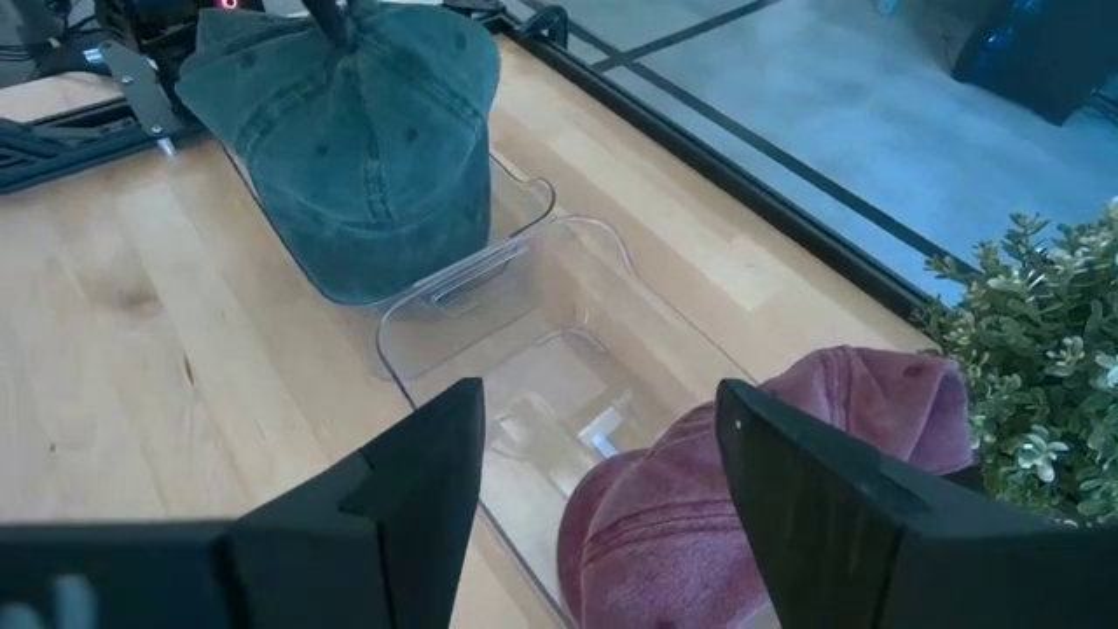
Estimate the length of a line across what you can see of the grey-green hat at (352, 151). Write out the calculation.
Real size ≈ 15.7 cm
Endpoints: (227, 143), (487, 160)
Apparent size = sqrt((487 - 227)^2 + (160 - 143)^2) = 261 px
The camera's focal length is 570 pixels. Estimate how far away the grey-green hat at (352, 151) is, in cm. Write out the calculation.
Depth = focal length * real size / apparent size = 570 * 15.7 / 261 = 34.3 cm
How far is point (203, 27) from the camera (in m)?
0.336
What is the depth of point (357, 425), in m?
0.397
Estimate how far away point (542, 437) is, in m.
0.398
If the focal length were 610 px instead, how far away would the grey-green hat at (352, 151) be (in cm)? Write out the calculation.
Depth = focal length * real size / apparent size = 610 * 15.7 / 261 = 36.7 cm
